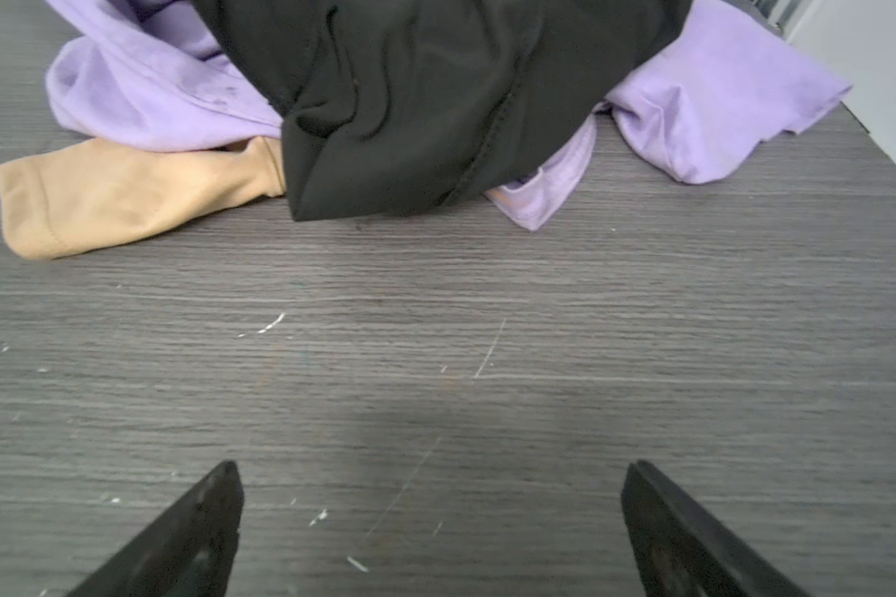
(1) What's the along-axis gap between the gripper tips and the tan cloth @ column 93, row 195? Measure in mm.
Solution: about 123 mm
(2) Can you tell me the distance from the gripper's fingers to the lilac cloth @ column 143, row 83? Measure in mm.
Solution: about 209 mm
(3) What lateral offset separates the tan cloth @ column 93, row 195 from the gripper's fingertips? Measure in mm.
Solution: left: 165 mm
(4) What's the along-axis gap between the gripper tips and the black cloth @ column 432, row 37? Measure in mm.
Solution: about 122 mm
(5) Given the wrist camera frame, should the end effector be moved up or down to point directly at the tan cloth @ column 93, row 195?
Solution: up
